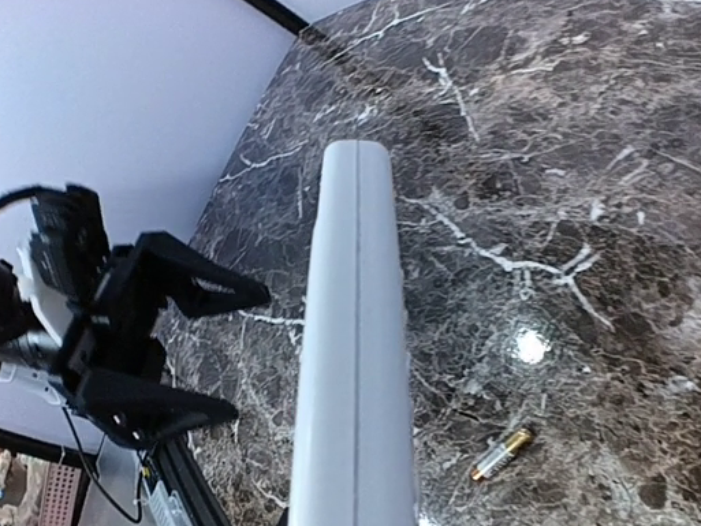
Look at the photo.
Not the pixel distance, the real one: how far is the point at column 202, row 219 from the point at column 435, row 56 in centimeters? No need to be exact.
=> 52 cm
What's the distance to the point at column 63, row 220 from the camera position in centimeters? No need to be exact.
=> 19 cm
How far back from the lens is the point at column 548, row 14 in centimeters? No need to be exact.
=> 36 cm
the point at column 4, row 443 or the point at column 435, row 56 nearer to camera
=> the point at column 435, row 56
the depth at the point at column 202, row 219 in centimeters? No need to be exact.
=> 82 cm
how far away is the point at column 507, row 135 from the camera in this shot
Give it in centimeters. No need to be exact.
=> 35 cm
